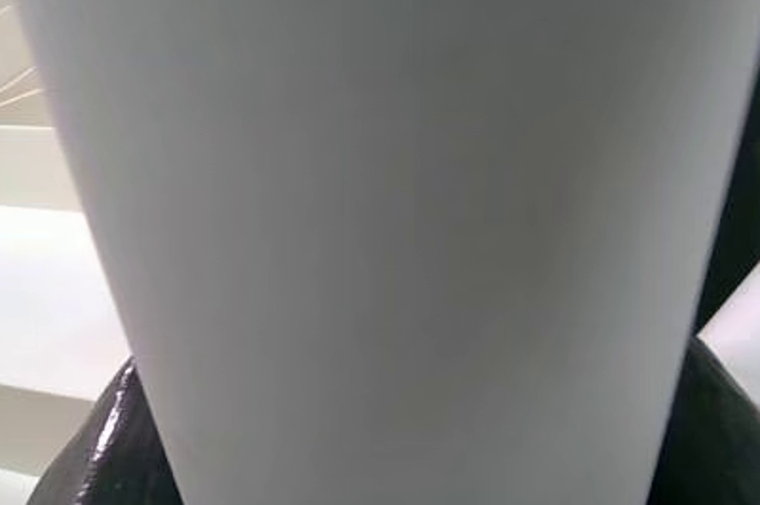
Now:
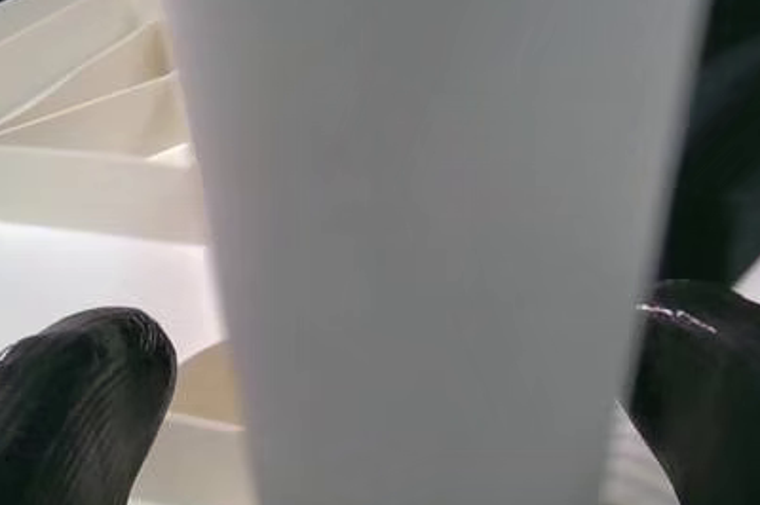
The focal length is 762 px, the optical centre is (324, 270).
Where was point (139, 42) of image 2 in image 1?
hidden
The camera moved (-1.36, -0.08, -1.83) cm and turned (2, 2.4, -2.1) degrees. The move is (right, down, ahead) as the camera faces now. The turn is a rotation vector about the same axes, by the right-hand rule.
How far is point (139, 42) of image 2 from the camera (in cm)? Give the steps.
Same point in image 1: hidden, so can't triangulate
Depth ≈ 44.3 cm
